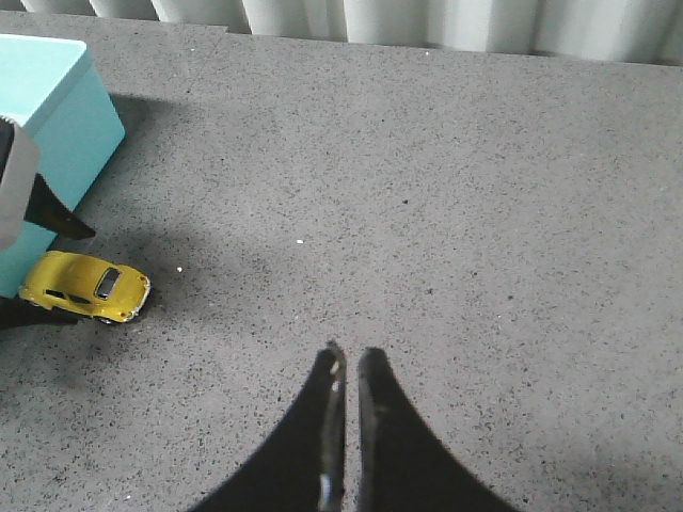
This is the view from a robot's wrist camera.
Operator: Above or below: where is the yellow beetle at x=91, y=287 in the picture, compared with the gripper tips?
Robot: The yellow beetle at x=91, y=287 appears above the gripper tips in the picture.
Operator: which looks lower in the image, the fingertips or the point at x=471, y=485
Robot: In the image, the point at x=471, y=485 appears lower than the fingertips.
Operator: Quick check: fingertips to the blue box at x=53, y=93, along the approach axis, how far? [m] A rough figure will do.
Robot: I'd say 0.36m.
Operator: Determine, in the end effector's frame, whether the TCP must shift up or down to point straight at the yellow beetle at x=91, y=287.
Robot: You'd move down.
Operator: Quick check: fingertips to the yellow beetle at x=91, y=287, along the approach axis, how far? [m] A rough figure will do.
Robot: I'd say 0.27m.
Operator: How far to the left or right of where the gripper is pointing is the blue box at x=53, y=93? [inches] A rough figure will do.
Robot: Just about 9in left.
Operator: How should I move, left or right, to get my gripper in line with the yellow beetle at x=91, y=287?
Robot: Left, no doubt.
